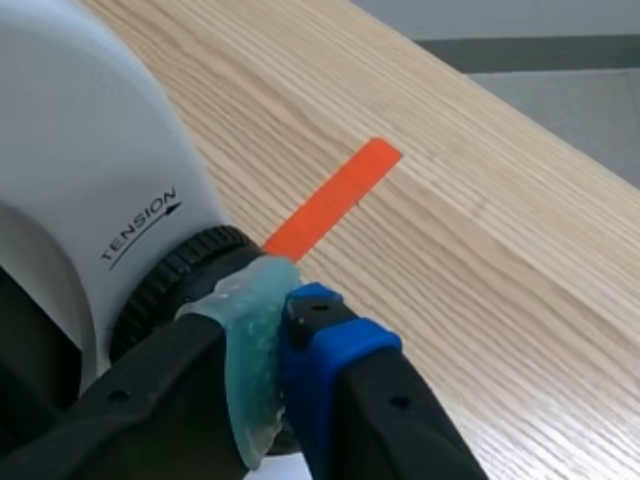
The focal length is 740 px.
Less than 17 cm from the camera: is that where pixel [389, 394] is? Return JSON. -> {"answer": true}
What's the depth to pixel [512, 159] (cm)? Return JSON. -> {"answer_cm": 40.2}
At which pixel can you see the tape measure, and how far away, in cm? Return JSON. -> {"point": null, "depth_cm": null}
